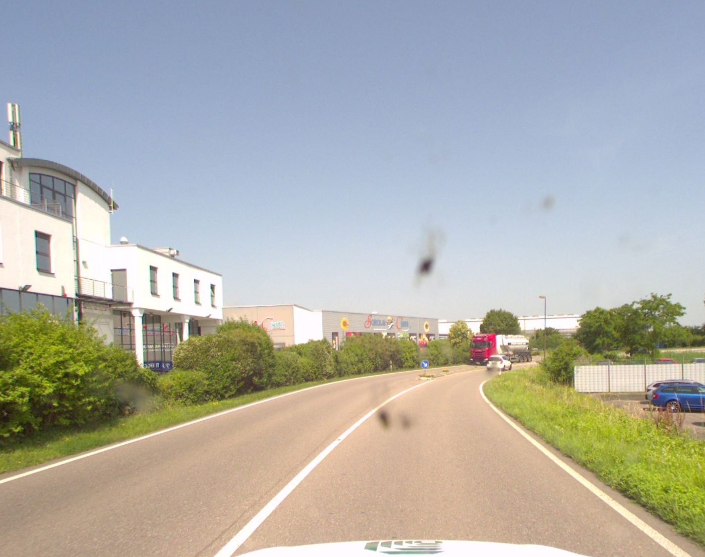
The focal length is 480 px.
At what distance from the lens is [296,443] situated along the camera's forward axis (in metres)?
8.44

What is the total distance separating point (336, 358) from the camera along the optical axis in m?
34.2

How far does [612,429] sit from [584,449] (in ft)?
6.65

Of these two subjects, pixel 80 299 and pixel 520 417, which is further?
pixel 80 299

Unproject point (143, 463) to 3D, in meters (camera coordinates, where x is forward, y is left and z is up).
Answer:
(7.15, 3.10, -2.75)

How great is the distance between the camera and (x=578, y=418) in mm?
10057

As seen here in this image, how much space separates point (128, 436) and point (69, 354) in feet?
6.15

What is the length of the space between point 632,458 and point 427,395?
14556mm

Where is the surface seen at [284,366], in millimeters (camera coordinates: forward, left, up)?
(24598, 3425, -4496)

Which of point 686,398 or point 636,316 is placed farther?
point 636,316

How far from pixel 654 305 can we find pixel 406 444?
64.1m

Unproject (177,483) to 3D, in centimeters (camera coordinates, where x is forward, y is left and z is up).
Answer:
(592, 218, -254)

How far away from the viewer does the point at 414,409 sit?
14.2 m

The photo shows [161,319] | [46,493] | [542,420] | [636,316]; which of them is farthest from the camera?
[636,316]

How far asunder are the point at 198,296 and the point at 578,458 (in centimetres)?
4332

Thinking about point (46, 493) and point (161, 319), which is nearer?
point (46, 493)

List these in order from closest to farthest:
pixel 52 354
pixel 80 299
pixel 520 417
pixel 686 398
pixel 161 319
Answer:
pixel 52 354 → pixel 520 417 → pixel 686 398 → pixel 80 299 → pixel 161 319

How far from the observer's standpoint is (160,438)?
9.46 meters

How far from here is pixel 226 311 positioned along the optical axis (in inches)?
1988

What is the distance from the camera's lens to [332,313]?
58597 millimetres

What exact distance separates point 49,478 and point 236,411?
7703 millimetres

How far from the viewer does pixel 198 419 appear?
1217cm

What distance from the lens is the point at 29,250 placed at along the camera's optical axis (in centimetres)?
2758
